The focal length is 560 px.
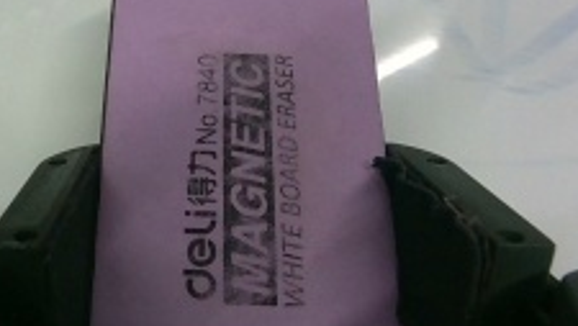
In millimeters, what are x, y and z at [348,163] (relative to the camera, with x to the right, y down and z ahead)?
(9, 0, 93)

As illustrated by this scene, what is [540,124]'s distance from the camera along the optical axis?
14.1 cm

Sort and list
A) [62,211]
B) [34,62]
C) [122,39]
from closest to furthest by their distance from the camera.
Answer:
1. [62,211]
2. [122,39]
3. [34,62]

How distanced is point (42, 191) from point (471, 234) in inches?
2.25

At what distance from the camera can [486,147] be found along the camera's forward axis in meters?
0.137

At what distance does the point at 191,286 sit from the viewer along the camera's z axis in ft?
0.263

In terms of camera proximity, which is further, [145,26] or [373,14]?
[373,14]

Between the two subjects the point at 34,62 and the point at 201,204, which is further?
the point at 34,62

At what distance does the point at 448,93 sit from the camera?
0.466ft

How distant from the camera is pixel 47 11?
14.4cm

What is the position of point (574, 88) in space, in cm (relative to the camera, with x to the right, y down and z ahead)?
(6.6, -1.7, 14.5)

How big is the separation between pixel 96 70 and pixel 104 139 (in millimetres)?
60

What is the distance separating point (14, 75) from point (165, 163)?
2.99 inches

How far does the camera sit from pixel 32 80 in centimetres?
13.6

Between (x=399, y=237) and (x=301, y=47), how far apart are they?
36mm

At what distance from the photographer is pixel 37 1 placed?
0.145 m

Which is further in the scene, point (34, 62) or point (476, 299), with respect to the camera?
point (34, 62)

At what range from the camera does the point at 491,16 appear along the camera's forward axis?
0.152 m

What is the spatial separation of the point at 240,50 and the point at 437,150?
0.197 ft

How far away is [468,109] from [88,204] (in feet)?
0.315

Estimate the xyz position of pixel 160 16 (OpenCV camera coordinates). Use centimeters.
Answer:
(-2.3, -2.6, 9.6)

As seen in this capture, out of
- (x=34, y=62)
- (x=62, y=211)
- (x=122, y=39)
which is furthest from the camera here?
(x=34, y=62)

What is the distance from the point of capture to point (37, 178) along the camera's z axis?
0.079 m
